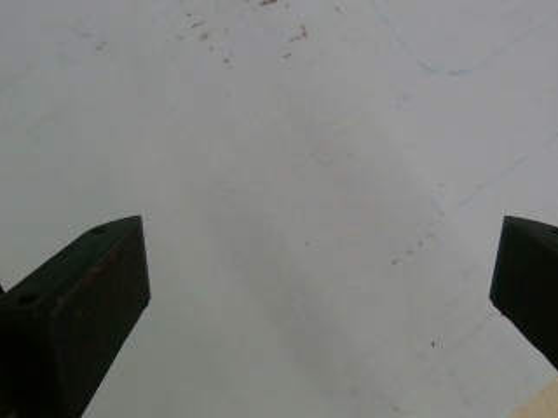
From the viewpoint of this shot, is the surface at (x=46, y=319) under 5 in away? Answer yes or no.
yes

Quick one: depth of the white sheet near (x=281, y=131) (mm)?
247 mm

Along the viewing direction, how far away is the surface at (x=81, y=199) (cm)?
23.2 cm

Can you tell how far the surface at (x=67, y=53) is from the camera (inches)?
9.7 in

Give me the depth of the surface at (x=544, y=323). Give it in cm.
7.8 cm

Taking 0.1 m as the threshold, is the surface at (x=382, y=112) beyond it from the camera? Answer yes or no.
yes

